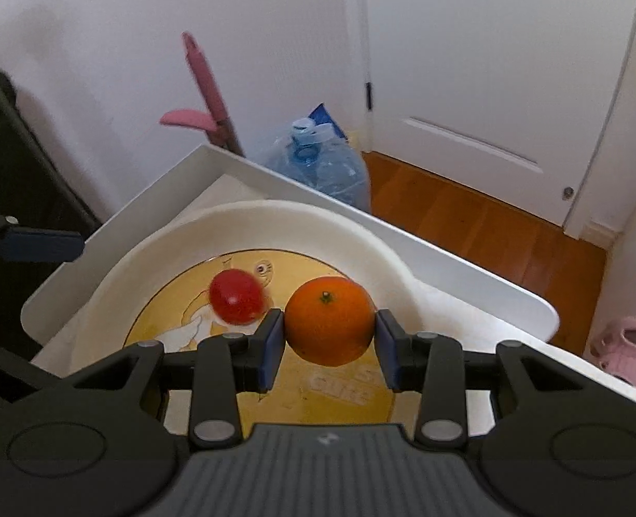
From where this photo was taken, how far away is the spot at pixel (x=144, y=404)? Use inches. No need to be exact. 3 inches.
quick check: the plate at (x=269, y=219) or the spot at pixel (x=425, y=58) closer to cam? The plate at (x=269, y=219).
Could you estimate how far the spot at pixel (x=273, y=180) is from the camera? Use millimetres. 251 millimetres.
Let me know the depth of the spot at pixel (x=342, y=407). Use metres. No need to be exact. 0.19 metres.
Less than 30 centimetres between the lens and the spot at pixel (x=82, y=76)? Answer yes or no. No.
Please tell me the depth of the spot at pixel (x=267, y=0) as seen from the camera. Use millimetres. 767 millimetres.
